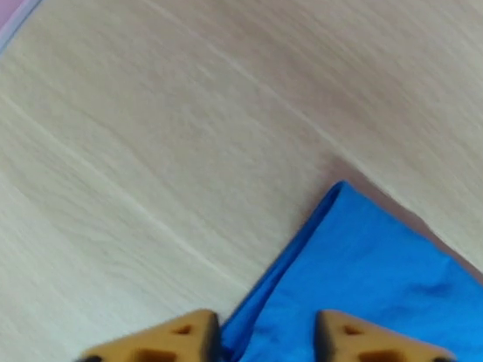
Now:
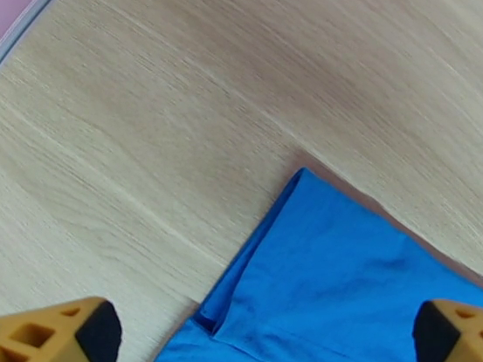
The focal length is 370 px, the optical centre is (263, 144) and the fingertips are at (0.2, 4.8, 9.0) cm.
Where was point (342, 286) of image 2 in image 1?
[378, 314]
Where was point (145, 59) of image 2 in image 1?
[162, 47]
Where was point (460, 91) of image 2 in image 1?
out of view
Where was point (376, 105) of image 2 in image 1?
[424, 109]
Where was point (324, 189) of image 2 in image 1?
[365, 206]
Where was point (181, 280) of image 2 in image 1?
[196, 303]
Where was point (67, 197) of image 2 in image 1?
[70, 204]
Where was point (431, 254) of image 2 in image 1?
[475, 278]
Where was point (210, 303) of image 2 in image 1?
[229, 331]
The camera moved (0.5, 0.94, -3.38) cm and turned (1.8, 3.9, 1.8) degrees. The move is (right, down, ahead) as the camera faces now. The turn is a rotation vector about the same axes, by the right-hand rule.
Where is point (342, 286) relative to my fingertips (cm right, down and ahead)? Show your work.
Same point in image 1: (378, 314)
Lens distortion: too large to triangulate
Estimated depth ≈ 22.6 cm
Right of the camera ≈ 5.3 cm
Down from the camera ≈ 9.4 cm
From the fingertips = (right, down, depth) − fingertips = (5.3, 9.4, 22.6) − (0.2, 4.8, 9.0) = (5.1, 4.6, 13.6) cm
Is that point where the fingertips would close? no
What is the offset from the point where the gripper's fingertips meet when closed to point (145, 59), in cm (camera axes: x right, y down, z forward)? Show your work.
Same point in image 1: (162, 47)
Lens distortion: too large to triangulate
Estimated depth ≈ 23.1 cm
Right of the camera ≈ -7.8 cm
Down from the camera ≈ -5.6 cm
From the fingertips = (right, down, depth) − fingertips = (-7.8, -5.6, 23.1) − (0.2, 4.8, 9.0) = (-8.0, -10.4, 14.1) cm
Is that point where the fingertips would close? no
